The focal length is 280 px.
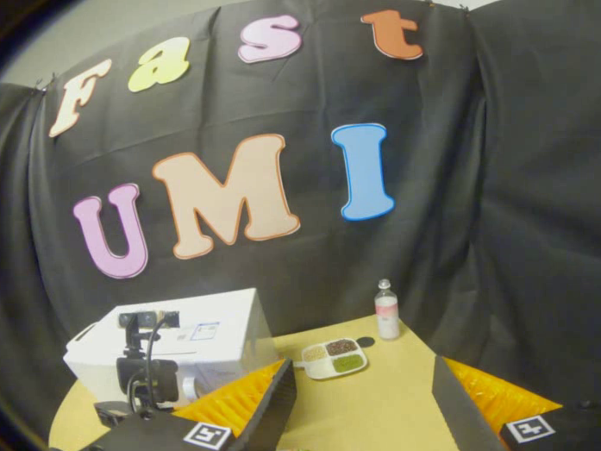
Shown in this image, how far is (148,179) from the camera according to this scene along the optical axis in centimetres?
68.8

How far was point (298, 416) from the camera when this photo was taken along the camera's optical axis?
17.77 inches

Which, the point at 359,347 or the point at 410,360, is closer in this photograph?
the point at 410,360

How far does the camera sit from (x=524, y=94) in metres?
0.518

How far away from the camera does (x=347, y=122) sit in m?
0.709

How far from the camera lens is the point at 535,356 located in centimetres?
53.8

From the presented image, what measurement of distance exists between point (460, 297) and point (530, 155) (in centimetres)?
61.1

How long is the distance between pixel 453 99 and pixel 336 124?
0.400m

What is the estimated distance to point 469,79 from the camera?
0.668 metres

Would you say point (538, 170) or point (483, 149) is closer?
point (538, 170)

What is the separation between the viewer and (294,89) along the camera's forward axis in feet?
2.249

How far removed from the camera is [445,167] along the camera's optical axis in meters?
0.738

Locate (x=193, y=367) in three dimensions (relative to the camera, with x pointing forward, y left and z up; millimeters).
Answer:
(351, 180, -238)

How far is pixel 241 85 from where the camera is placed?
67.5 cm

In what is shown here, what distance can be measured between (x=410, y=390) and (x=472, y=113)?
939 mm

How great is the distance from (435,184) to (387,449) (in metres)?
0.781

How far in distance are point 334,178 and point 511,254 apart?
0.600 metres

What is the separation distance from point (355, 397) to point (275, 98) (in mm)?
858

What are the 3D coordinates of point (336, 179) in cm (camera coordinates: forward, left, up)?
(73.1, -9.4, 14.1)

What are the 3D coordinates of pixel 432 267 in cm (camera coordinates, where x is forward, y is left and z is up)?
(80.8, -42.4, -15.3)

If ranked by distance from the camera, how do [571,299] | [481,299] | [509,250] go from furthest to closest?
[481,299], [509,250], [571,299]

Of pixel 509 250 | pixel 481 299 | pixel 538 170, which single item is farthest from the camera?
pixel 481 299
